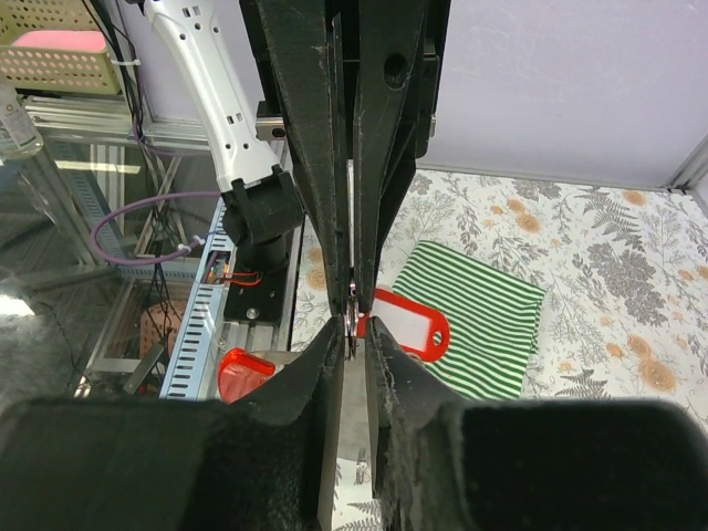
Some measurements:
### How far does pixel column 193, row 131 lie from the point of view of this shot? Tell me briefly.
About 0.754 meters.

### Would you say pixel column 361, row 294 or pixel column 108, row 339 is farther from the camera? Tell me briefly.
Pixel column 108, row 339 is the more distant one.

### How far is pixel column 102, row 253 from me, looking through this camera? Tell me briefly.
0.550 meters, roughly.

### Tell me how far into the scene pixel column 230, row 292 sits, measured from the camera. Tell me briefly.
0.547 meters or so.

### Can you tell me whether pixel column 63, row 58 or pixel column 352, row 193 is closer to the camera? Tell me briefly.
The nearer one is pixel column 352, row 193.

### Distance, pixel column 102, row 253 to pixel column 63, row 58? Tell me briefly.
It's about 0.432 meters.

